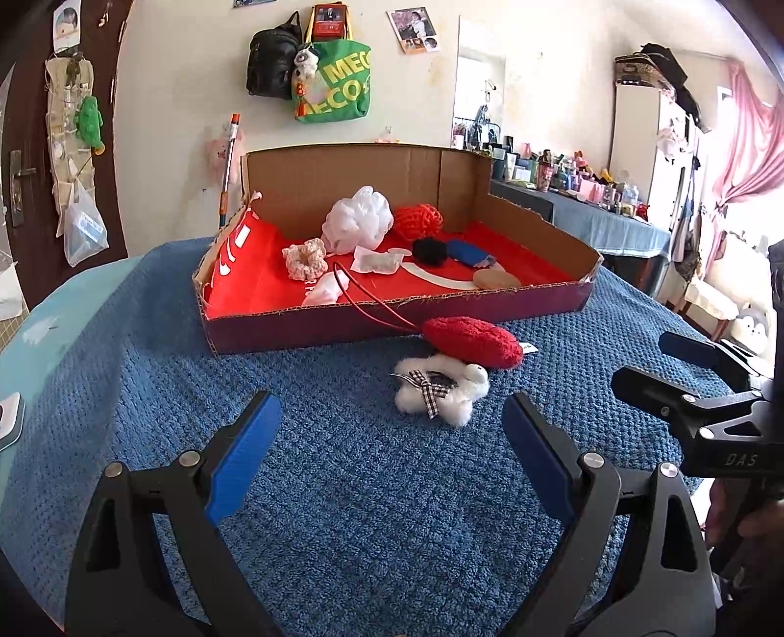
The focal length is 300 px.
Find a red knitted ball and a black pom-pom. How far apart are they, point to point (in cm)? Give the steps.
Red knitted ball: at (469, 339), depth ≈ 19.3 cm
Black pom-pom: at (428, 251), depth ≈ 34.8 cm
Gap in the image plane ≈ 9.0 cm
Depth gap = 34.8 − 19.3 = 15.5 cm
Distance = √(gap in the image plane² + depth gap²) = √(9.0² + 15.5²) = 17.9 cm
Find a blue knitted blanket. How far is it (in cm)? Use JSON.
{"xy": [377, 521], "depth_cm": 11.3}
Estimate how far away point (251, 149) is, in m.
1.116
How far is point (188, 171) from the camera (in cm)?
107.0
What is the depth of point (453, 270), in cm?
34.6
